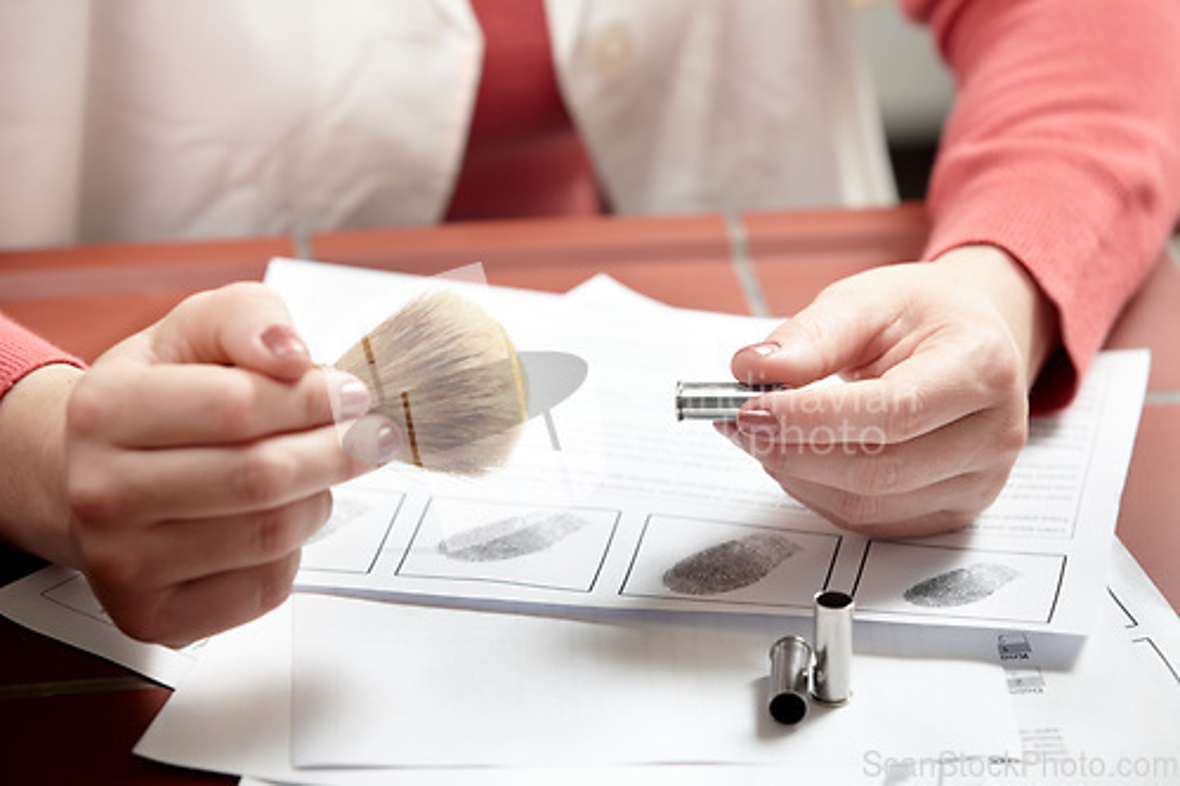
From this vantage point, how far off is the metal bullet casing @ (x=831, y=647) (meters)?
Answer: 0.473 meters.
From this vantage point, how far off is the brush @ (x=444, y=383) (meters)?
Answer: 0.484 meters.
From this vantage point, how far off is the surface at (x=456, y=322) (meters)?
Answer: 0.493 meters.
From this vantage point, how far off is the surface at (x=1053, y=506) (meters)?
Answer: 0.542 meters.
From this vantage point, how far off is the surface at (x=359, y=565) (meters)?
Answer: 0.520 meters.
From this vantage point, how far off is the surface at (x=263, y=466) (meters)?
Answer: 0.452 meters.
